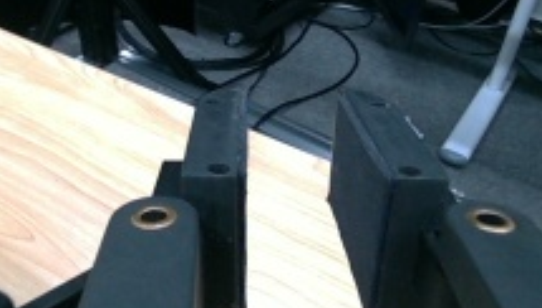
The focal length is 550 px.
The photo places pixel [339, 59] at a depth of 171 centimeters.
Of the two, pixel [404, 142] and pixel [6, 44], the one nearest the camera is pixel [404, 142].
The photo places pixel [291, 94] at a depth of 155 centimeters.
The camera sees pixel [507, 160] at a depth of 139 centimeters.
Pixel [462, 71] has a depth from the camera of 168 centimeters.
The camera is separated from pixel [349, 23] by 187 centimeters.
